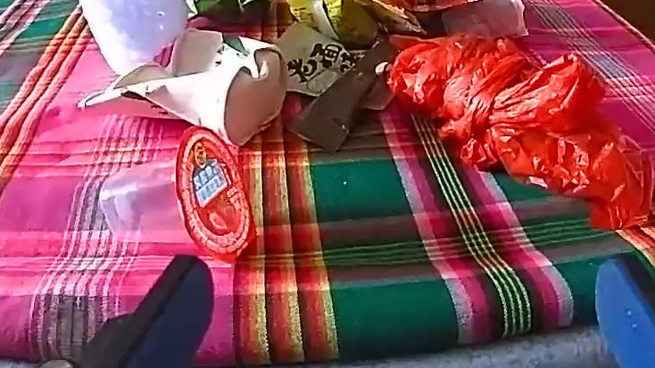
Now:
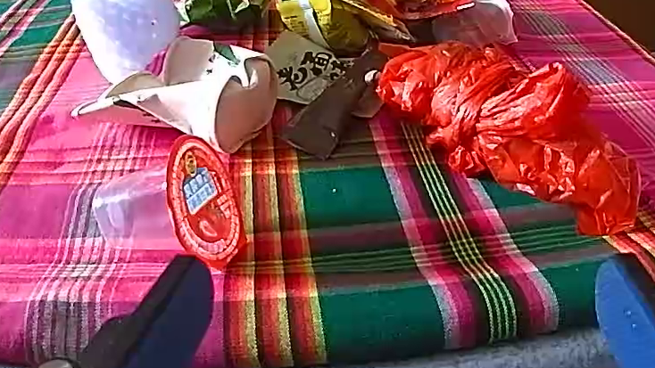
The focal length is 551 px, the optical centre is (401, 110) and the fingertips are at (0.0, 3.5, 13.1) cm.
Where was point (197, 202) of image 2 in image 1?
[206, 195]
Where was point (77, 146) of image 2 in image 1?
[83, 138]
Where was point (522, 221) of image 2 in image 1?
[535, 215]
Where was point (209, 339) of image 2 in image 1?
[214, 335]
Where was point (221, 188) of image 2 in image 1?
[231, 180]
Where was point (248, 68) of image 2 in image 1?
[258, 59]
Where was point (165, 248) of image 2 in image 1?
[173, 240]
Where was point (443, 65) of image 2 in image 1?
[455, 57]
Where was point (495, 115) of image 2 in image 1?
[509, 107]
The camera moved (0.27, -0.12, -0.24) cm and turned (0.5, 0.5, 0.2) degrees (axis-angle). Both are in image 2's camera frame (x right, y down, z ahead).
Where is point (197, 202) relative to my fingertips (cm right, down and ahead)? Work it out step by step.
Match in image 1: (206, 195)
Lens distortion: too large to triangulate
Depth ≈ 17.6 cm
Right of the camera ≈ -6.9 cm
Down from the camera ≈ 3.1 cm
From the fingertips = (right, down, depth) − fingertips = (-6.9, 3.1, 17.6) − (0.0, 3.5, 13.1) = (-6.9, -0.4, 4.5) cm
Between the fingers? no
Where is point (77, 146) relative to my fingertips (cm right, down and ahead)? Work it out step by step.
Match in image 1: (83, 138)
Lens distortion: too large to triangulate
Depth ≈ 23.6 cm
Right of the camera ≈ -15.9 cm
Down from the camera ≈ 1.7 cm
From the fingertips = (right, down, depth) − fingertips = (-15.9, 1.7, 23.6) − (0.0, 3.5, 13.1) = (-15.9, -1.8, 10.5) cm
Between the fingers? no
